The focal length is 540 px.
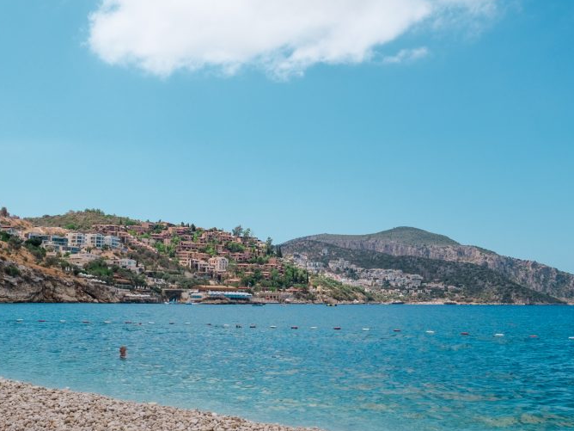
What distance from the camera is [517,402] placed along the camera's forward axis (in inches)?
787

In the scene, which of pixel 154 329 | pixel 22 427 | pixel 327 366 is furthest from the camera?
pixel 154 329

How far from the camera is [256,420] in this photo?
54.0 ft

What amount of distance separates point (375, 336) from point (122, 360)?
33.1m

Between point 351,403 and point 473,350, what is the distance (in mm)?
26784

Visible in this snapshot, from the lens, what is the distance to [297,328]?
234ft

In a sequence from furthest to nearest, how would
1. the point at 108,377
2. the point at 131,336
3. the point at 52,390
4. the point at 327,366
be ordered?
the point at 131,336 > the point at 327,366 > the point at 108,377 > the point at 52,390

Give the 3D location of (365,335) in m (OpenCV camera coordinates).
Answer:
(8.98, 13.72, 60.93)

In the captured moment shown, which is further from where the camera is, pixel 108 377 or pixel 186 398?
pixel 108 377

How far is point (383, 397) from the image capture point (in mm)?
20925

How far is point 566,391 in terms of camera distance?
893 inches

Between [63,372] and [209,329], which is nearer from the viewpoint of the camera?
[63,372]

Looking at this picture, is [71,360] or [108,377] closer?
[108,377]

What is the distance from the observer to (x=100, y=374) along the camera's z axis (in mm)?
26521

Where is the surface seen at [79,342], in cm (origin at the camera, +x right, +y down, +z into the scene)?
(-1637, 1018, 4372)

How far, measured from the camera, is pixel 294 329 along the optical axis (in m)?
68.0

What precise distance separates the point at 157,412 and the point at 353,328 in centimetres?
6252

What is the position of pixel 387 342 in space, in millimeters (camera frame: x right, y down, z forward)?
(9461, 12095, 50334)

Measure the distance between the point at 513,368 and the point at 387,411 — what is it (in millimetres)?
16453

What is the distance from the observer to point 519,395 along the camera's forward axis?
21.6 m

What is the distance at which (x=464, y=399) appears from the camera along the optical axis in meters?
20.4

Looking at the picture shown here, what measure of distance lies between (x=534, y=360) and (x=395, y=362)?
10.4 metres

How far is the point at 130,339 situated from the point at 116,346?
20.7 feet
